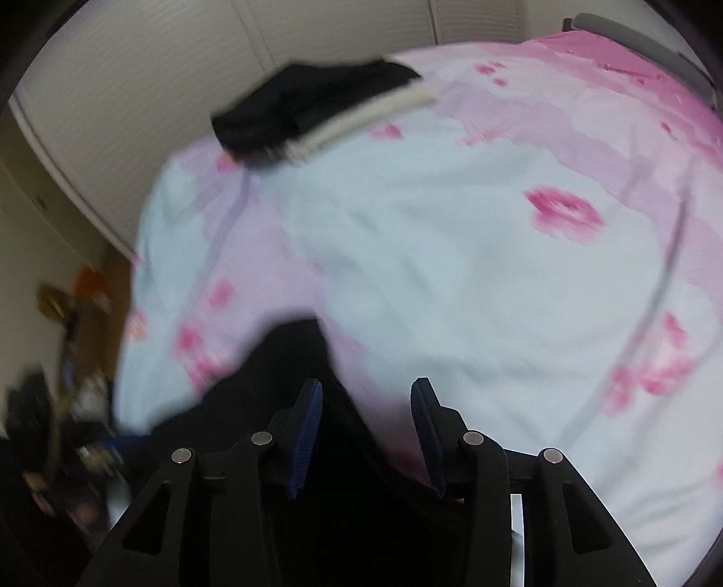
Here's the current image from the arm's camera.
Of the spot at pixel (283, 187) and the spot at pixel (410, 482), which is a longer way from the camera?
spot at pixel (283, 187)

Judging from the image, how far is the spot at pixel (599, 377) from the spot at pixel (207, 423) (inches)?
10.8

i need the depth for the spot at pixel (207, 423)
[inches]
6.9

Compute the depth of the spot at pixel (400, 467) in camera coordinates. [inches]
5.8

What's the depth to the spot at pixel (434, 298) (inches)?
7.2

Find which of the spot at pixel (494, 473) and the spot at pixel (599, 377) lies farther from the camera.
spot at pixel (599, 377)

